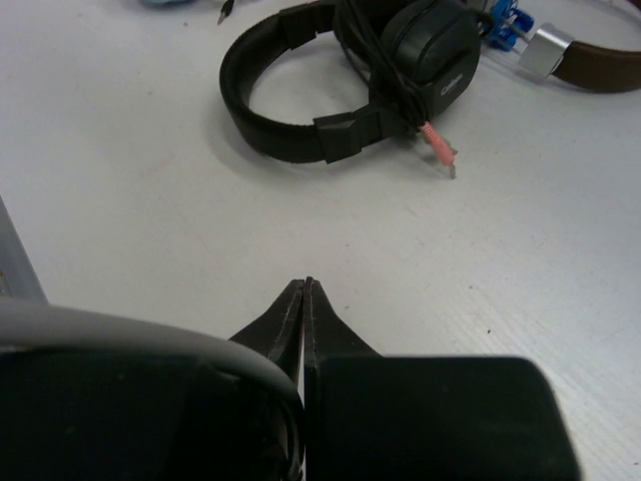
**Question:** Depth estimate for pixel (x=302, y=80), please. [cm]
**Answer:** 32.7

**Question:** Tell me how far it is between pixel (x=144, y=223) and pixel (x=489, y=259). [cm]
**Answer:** 21.9

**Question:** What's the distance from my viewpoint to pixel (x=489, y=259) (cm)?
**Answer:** 23.3

